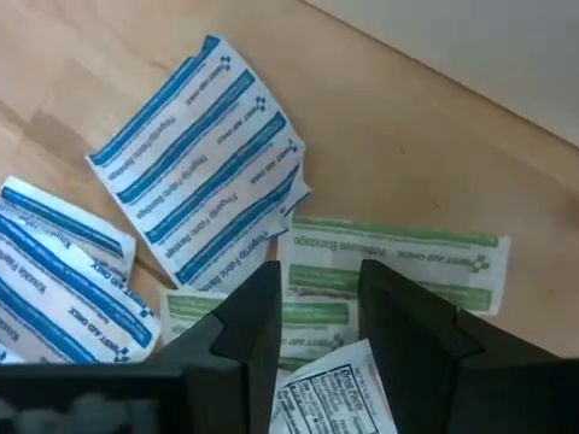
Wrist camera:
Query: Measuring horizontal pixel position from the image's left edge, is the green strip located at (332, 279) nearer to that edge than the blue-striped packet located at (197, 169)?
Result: No.
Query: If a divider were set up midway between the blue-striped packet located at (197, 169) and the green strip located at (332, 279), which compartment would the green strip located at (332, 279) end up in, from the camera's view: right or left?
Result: Right.
